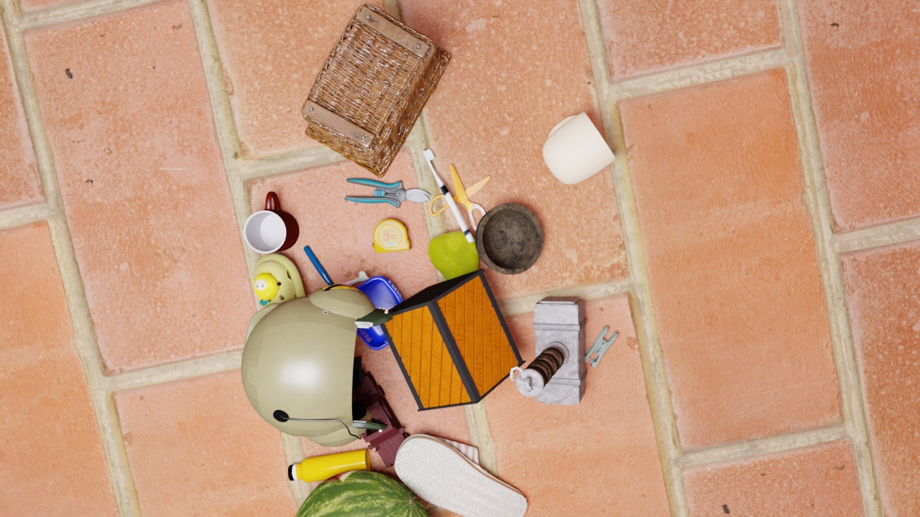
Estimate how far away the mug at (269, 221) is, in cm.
114.0
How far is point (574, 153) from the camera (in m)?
1.06
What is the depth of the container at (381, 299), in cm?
115.8
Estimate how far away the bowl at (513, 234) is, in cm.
113.8
